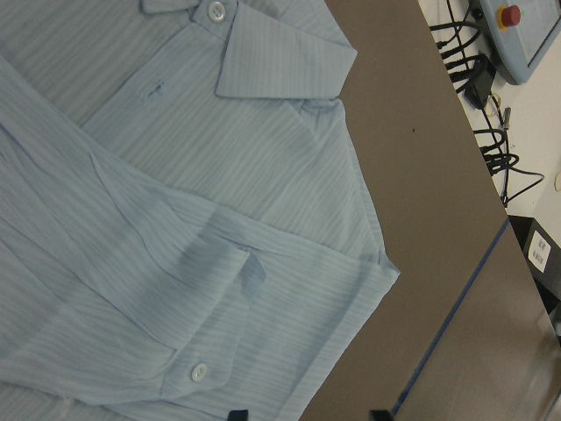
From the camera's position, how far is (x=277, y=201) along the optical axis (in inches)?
12.21

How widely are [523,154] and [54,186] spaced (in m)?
0.79

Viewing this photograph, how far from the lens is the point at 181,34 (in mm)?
250

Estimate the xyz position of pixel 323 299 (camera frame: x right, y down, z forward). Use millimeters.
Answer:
(37, 74, 349)

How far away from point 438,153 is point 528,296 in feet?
1.04

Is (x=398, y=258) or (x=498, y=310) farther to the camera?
(x=498, y=310)

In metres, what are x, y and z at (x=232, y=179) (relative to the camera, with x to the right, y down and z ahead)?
(-0.034, -0.023, 0.285)

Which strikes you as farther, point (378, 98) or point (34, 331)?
point (378, 98)

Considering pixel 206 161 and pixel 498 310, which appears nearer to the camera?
pixel 206 161

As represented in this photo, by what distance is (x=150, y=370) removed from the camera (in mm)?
262

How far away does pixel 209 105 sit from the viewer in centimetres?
26.9

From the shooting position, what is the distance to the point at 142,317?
0.26 m

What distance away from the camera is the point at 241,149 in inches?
11.27

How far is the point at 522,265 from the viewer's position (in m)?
0.57

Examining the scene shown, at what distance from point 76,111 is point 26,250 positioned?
0.257ft

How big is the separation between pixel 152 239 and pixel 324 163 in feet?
0.49

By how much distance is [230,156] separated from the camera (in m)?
0.28

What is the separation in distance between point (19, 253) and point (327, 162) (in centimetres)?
22.1

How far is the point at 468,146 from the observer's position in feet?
1.50

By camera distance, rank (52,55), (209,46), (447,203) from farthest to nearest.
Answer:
1. (447,203)
2. (209,46)
3. (52,55)

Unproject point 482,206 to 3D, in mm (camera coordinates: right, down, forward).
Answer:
(243, -8, 491)

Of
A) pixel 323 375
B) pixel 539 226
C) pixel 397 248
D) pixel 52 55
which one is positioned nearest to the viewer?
pixel 52 55

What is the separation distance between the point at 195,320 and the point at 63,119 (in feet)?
0.49
